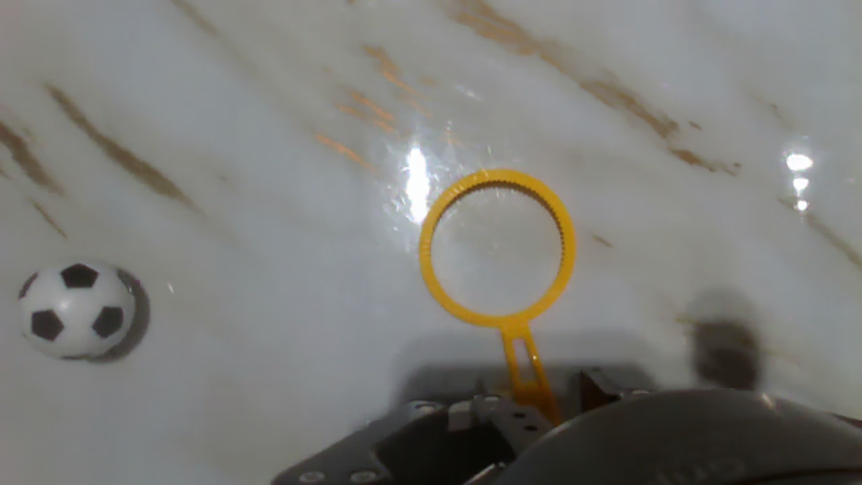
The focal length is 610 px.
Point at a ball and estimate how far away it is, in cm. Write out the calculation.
Position in the image: (76, 298)
Edges: (74, 262), (80, 357)
Size in the image = √((80 − 74)² + (357 − 262)²) = 95 px
Physical size ≈ 3.2 cm
Distance from the camera = focal length × physical size / size in the image = 610 × 3.2 / 95 = 20.5 cm
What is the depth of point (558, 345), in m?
0.226
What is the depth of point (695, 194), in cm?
23.1
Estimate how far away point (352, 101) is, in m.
0.231
